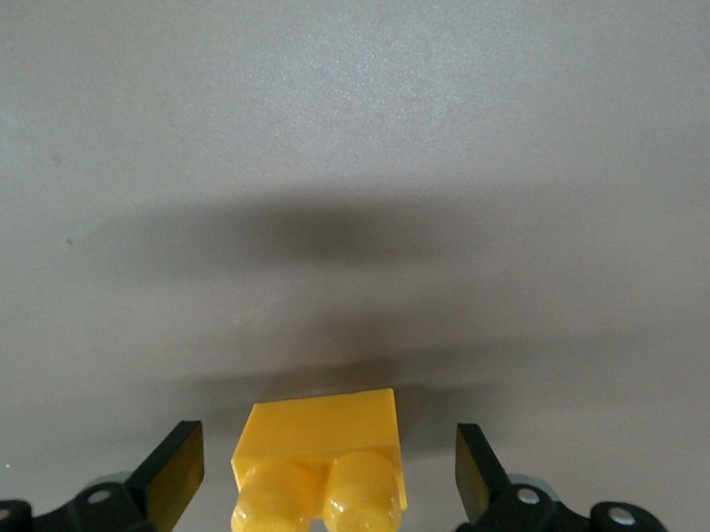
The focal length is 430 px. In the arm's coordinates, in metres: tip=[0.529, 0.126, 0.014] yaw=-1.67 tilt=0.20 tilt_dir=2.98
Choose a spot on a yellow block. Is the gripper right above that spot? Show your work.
Yellow block: at (322, 463)
Where the gripper would land: (331, 433)
Gap right in the image: about -0.002 m
Gap up in the image: about -0.005 m
Image right, in the arm's axes = (cos(yaw), sin(yaw)) = (cos(-1.67), sin(-1.67)) = (-0.099, -0.995)
Image up, in the arm's axes = (-sin(yaw), cos(yaw)) = (0.995, -0.099)
Move = gap right * image right + gap up * image up = -0.002 * (-0.099, -0.995) + (-0.005) * (0.995, -0.099) = (-0.005, 0.002) m
New position = tip + move = (0.529, 0.126) + (-0.005, 0.002) = (0.524, 0.128) m
Length of the move = sqrt((-0.005)^2 + 0.002^2) = 0.005 m
Lined up (within 0.02 m)? 0.005 < 0.02, so yes
